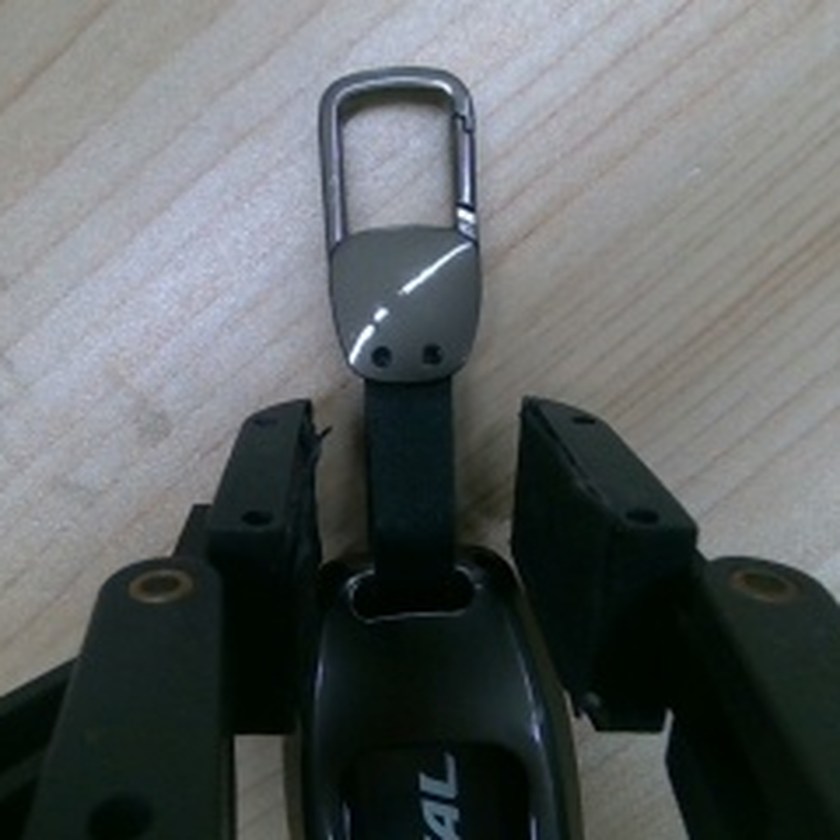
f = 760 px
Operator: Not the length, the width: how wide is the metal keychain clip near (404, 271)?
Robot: 21 millimetres.
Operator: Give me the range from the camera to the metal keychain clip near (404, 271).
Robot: 100 millimetres.
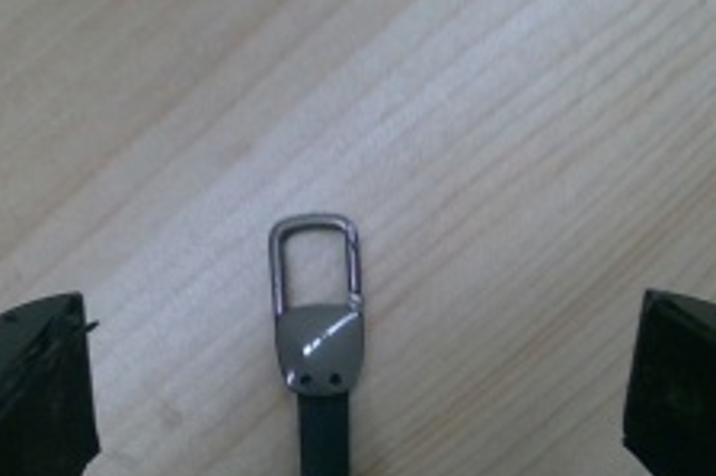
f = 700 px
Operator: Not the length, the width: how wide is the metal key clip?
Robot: 20 millimetres.
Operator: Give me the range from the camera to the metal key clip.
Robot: 163 millimetres.
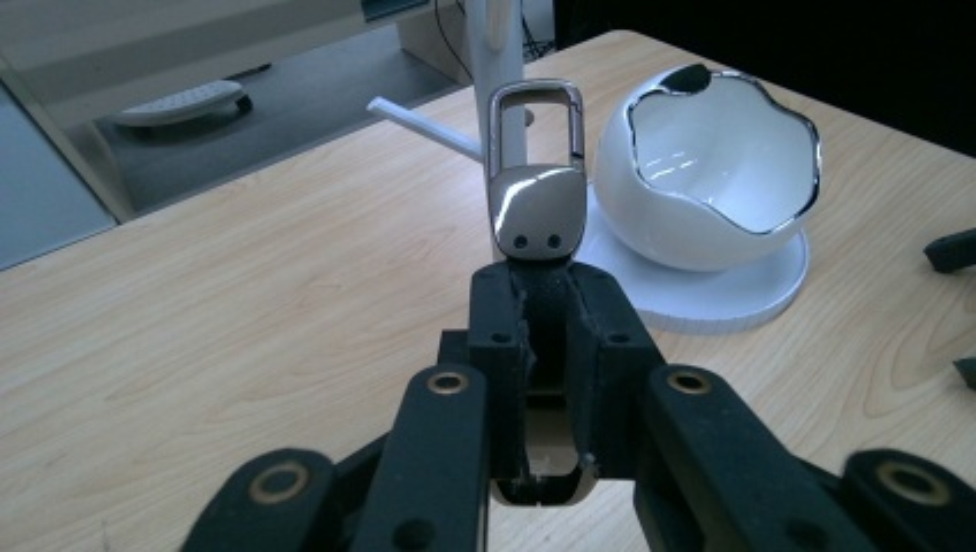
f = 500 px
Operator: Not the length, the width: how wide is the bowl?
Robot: 123 millimetres.
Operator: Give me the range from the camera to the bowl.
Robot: 356 millimetres.
